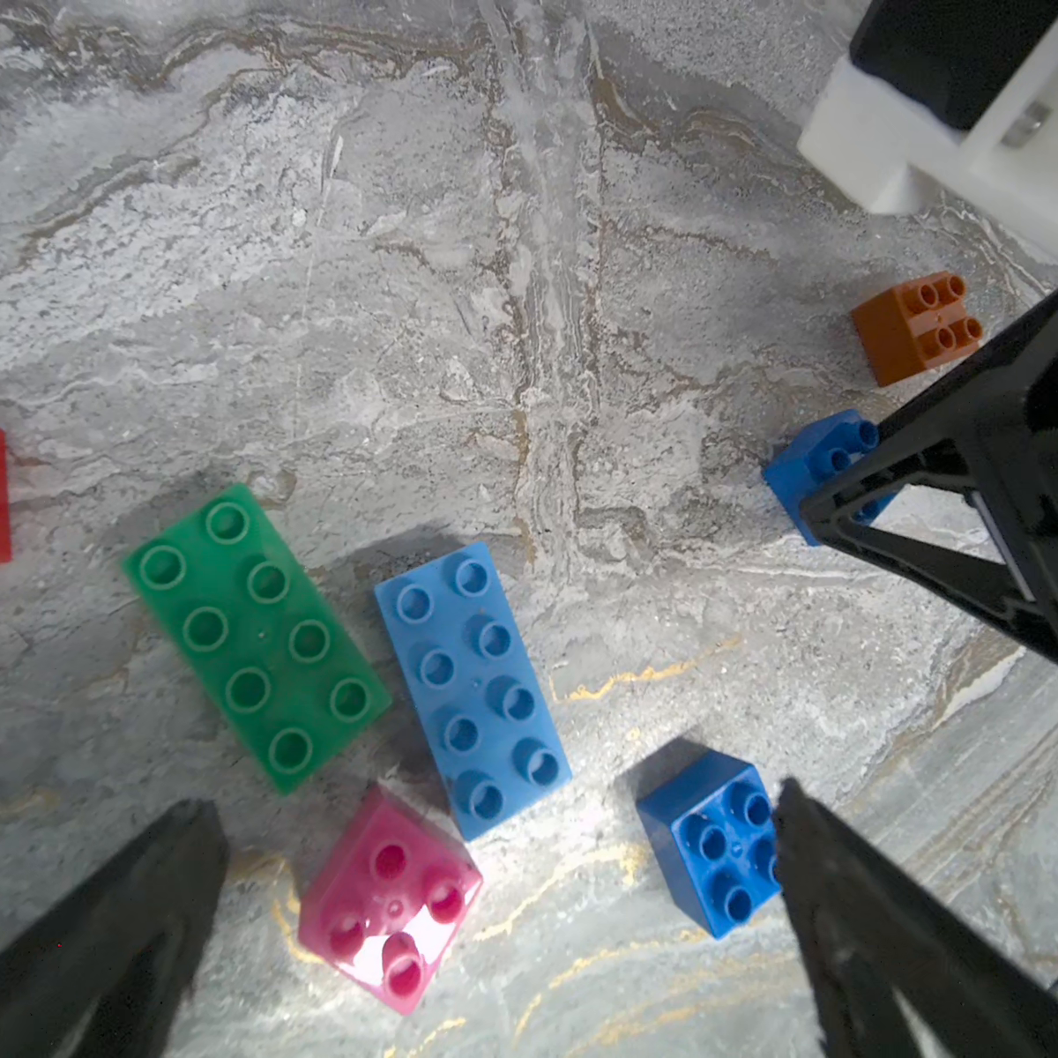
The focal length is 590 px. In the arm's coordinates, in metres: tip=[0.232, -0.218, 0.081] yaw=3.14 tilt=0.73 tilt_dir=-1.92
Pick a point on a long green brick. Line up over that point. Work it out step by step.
Long green brick: at (255, 637)
Where the gripper would land: (436, 766)
Gap right in the picture ≈ -0.044 m
Gap up in the picture ≈ 0.030 m
Picture right, in the arm's axes = (cos(yaw), sin(yaw)) = (cos(3.14), sin(3.14)) = (-1.000, 0.002)
Picture up, in the arm's axes = (-sin(yaw), cos(yaw)) = (-0.002, -1.000)
Move = gap right × picture right + gap up × picture up = -0.044 × (-1.000, 0.002) + 0.030 × (-0.002, -1.000) = (0.044, -0.030) m
Goal = tip + move = (0.232, -0.218) + (0.044, -0.030) = (0.276, -0.248) m
Distance to move = √(0.044² + (-0.030)²) = 0.053 m
Lined up before moving (within 0.02 m)? 0.053 ≥ 0.02, so no
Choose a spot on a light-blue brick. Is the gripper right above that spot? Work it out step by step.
Light-blue brick: at (472, 686)
Where the gripper would land: (436, 766)
Gap right in the picture ≈ 0.009 m
Gap up in the picture ≈ 0.018 m
Picture right, in the arm's axes = (cos(yaw), sin(yaw)) = (cos(3.14), sin(3.14)) = (-1.000, 0.002)
Picture up, in the arm's axes = (-sin(yaw), cos(yaw)) = (-0.002, -1.000)
Move = gap right × picture right + gap up × picture up = 0.009 × (-1.000, 0.002) + 0.018 × (-0.002, -1.000) = (-0.009, -0.018) m
Goal = tip + move = (0.232, -0.218) + (-0.009, -0.018) = (0.223, -0.236) m
Distance to move = √((-0.009)² + (-0.018)²) = 0.02012 m
Lined up (within 0.02 m)? 0.02012 ≥ 0.02, so no
